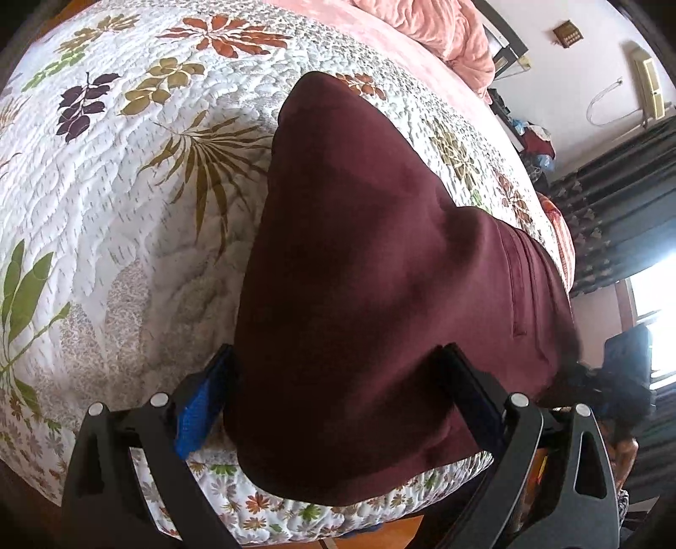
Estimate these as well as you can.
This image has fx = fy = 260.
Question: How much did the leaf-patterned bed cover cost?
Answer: Can't tell from the photo.

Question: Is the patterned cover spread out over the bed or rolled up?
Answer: It is spread out over the bed.

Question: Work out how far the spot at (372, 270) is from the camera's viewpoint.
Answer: 3.8 inches

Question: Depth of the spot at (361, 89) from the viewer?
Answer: 10.6 inches

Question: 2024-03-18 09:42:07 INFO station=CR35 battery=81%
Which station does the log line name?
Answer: CR35

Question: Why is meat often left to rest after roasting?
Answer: Resting helps the meat keep more of its juices when it is cut.

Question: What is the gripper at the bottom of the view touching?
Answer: It is touching a piece of maroon fabric.

